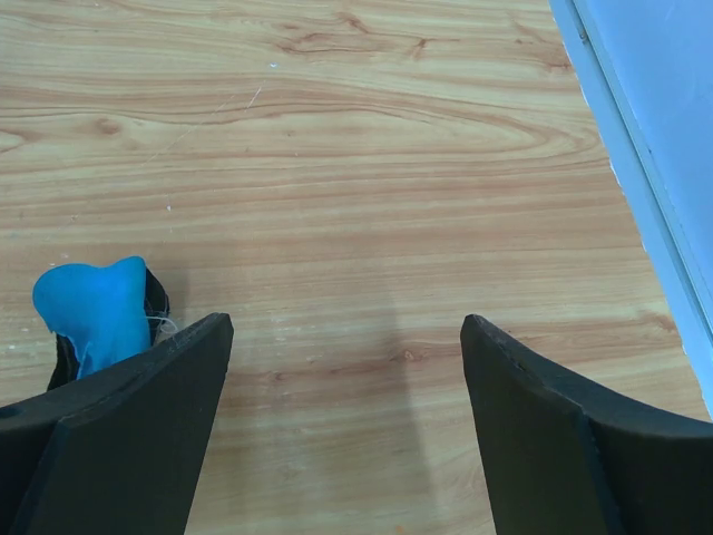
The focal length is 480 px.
- Depth estimate for the point at <313, 301>, please. Answer in a sentence.
- The depth is 19.6 centimetres.
- How distant is the point at <355, 428> from the point at <526, 105>? Tell me briefly.
- Around 20.0 centimetres.
- Along the viewing direction, how far away is the point at <526, 105>? Tell me briefly.
- 26.8 centimetres from the camera.
- distance camera the point at <282, 483>
Answer in a sentence.
- I'd say 16.9 centimetres.
- Need depth of the point at <436, 174> from the camera. Tell me briefly.
- Somewhere near 23.4 centimetres.
- I want to know how far the point at <312, 431> is from the camera. Tell me briefly.
- About 17.7 centimetres.
- For the point at <695, 310> and the point at <355, 428>, which is farther from the camera? Answer in a sentence.
- The point at <695, 310> is the farther one.
- How far is the point at <312, 431> away from the point at <436, 174>? Tell me briefly.
- Best guess: 13.3 centimetres.
